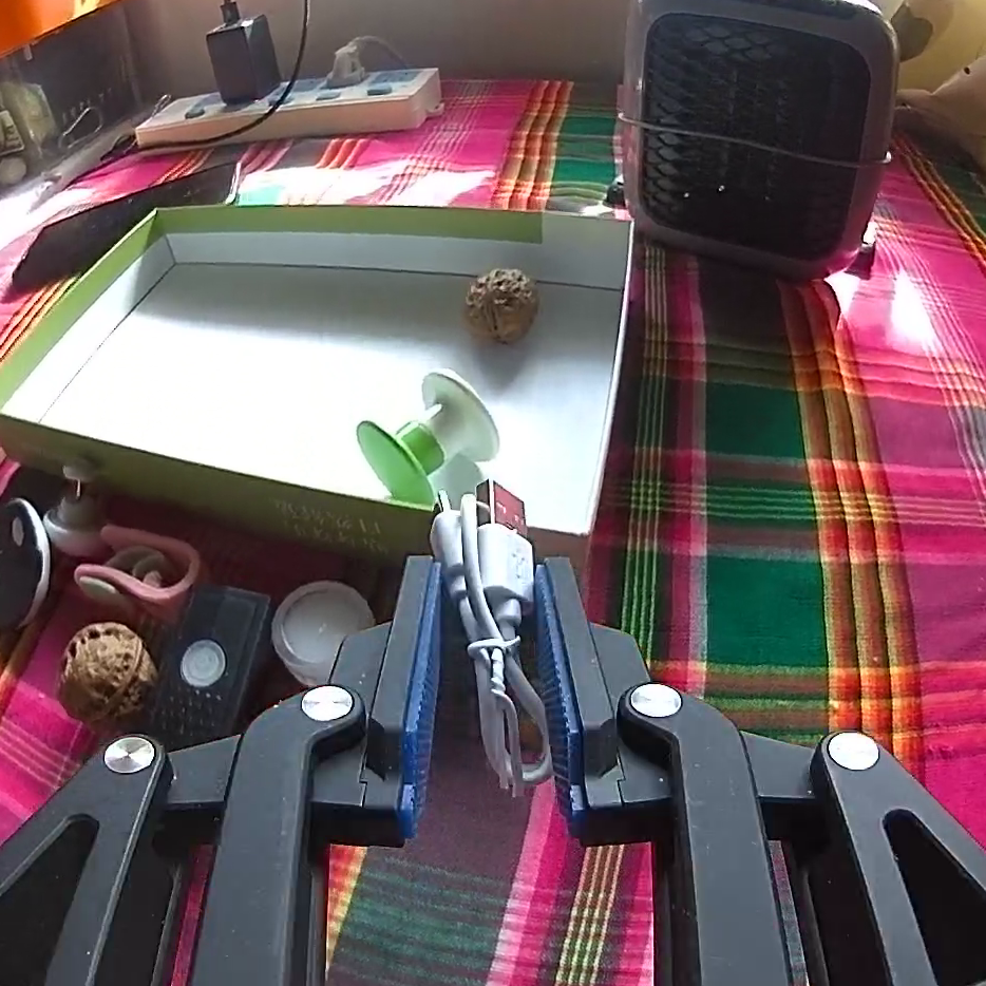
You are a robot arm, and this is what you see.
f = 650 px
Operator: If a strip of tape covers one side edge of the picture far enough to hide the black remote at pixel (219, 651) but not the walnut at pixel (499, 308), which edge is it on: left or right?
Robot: left
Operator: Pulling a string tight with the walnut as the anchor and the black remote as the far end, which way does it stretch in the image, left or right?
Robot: left
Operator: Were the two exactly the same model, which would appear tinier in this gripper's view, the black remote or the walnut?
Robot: the walnut
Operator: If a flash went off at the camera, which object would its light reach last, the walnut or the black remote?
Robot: the walnut
